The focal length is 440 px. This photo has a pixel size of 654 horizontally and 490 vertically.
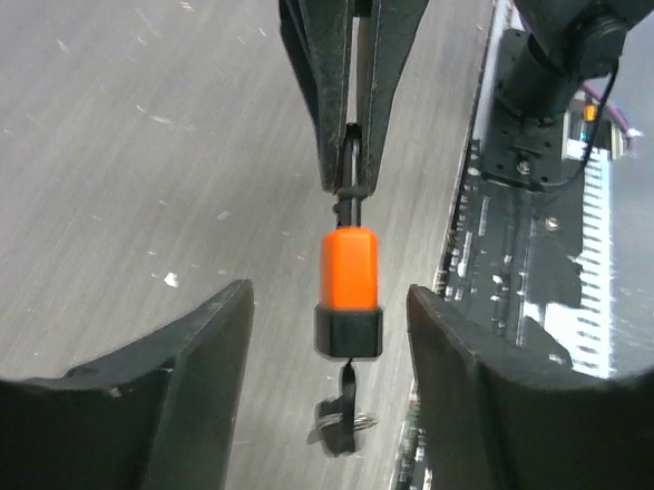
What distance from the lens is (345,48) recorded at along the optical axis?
13.6 cm

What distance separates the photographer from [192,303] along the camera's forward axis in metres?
0.32

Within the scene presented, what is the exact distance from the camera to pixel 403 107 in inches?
16.22

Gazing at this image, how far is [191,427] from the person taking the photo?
86 mm

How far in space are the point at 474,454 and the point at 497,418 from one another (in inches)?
0.63

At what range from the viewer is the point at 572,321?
32.8 centimetres

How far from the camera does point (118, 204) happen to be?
349 mm

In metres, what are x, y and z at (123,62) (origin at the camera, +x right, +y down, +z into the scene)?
(-0.194, -0.173, 0.413)

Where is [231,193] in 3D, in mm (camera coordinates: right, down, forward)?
(-79, -43, 360)

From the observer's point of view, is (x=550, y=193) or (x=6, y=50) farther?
(x=6, y=50)

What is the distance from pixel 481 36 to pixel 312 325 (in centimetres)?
36.6

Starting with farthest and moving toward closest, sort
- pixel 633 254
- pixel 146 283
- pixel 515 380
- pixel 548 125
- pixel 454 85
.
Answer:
pixel 454 85 > pixel 548 125 > pixel 633 254 > pixel 146 283 > pixel 515 380

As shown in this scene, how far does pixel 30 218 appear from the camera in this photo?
1.111 ft

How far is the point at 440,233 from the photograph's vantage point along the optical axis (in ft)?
1.17

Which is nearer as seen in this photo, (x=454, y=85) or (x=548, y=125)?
(x=548, y=125)

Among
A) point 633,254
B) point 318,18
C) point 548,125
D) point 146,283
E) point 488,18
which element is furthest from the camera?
point 488,18

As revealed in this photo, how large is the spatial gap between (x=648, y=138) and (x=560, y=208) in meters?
0.14

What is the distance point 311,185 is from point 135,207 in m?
0.14

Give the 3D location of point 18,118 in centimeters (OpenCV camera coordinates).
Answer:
(-26.7, -11.0, 37.8)

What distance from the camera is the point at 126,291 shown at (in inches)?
12.57

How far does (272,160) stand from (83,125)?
0.17 meters

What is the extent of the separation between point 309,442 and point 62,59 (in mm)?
405
